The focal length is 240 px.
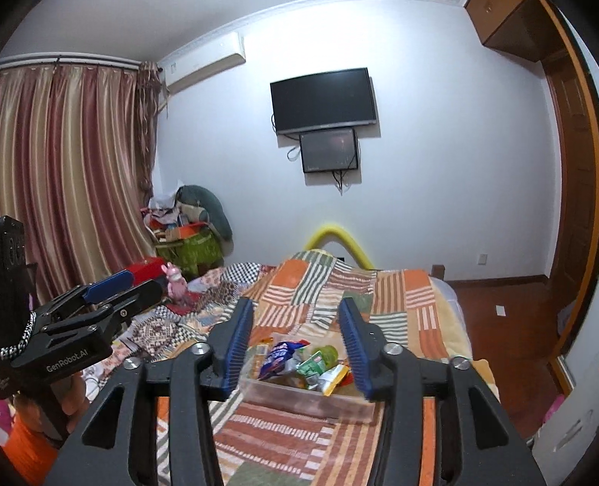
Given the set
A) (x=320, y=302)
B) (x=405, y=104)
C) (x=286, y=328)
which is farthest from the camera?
(x=405, y=104)

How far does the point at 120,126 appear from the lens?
1452 millimetres

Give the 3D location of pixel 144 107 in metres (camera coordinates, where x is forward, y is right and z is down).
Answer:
(1.623, -1.471, -1.306)

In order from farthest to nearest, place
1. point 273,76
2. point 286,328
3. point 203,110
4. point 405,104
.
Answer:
point 203,110, point 273,76, point 405,104, point 286,328

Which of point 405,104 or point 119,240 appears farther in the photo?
point 119,240

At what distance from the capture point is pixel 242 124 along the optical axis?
1.682 metres

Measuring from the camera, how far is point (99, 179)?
132.4 centimetres

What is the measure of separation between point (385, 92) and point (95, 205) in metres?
2.289

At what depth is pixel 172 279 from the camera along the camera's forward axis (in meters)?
1.143

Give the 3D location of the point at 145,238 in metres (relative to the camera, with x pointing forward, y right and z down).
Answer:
(1.688, -1.297, -0.041)

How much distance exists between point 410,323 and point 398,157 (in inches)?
48.16

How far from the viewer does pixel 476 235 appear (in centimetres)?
143.0

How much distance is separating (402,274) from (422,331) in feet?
1.026

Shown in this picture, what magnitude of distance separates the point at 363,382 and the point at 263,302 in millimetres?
817

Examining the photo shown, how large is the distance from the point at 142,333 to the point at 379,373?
41.77 inches

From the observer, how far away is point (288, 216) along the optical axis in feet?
5.978

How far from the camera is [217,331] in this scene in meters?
0.087

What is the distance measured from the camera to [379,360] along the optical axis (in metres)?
0.072

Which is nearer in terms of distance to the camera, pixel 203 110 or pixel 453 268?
pixel 453 268

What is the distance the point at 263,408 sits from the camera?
35.8 centimetres

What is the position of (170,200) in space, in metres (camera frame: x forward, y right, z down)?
(1.786, -1.100, -0.371)

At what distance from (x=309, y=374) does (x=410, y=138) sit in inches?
61.96
